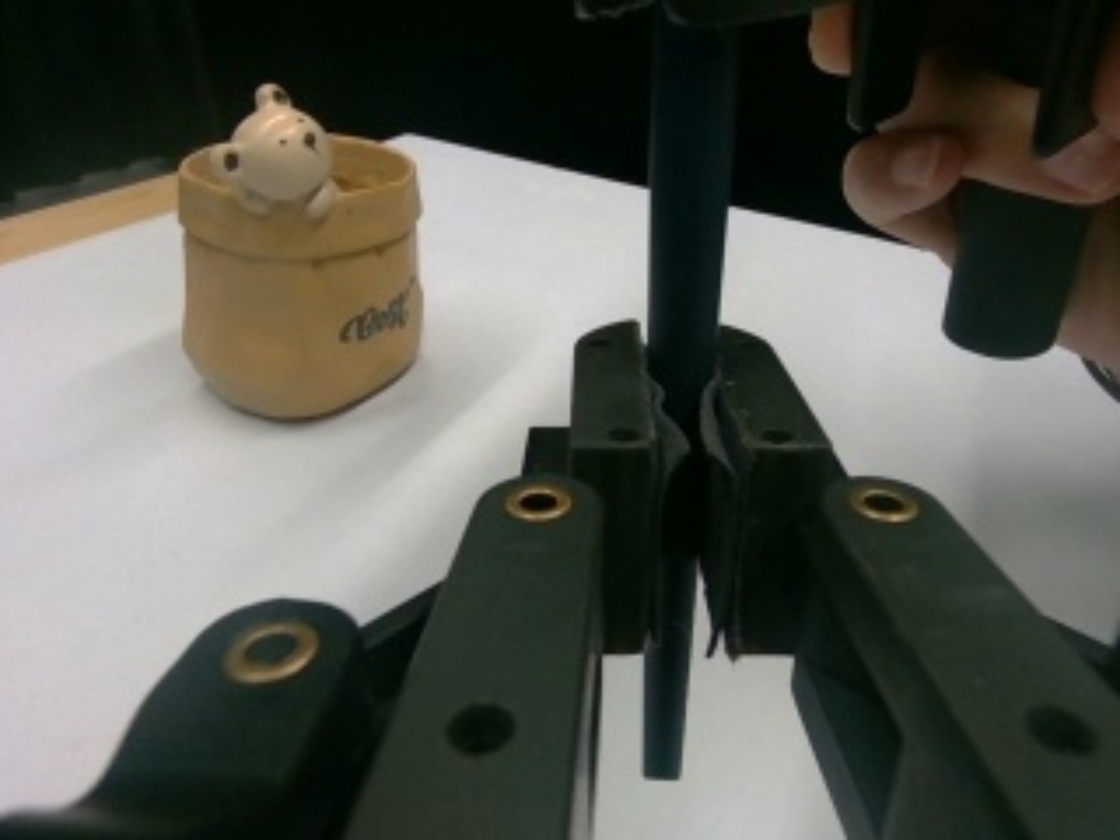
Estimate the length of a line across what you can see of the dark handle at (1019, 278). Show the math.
True size ~ 2.3 cm
Endpoints: (957, 263), (1069, 290)
Size in pixels = sqrt((1069 - 957)**2 + (290 - 263)**2) = 115 px
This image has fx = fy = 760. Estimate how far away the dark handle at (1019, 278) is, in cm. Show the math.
Depth = focal length * true size / size in pixels = 760 * 2.3 / 115 = 15.2 cm
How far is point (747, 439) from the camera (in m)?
0.081
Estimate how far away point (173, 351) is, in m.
0.298
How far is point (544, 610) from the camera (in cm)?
6.1
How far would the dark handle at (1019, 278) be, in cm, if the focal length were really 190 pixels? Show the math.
Depth = focal length * true size / size in pixels = 190 * 2.3 / 115 = 3.8 cm
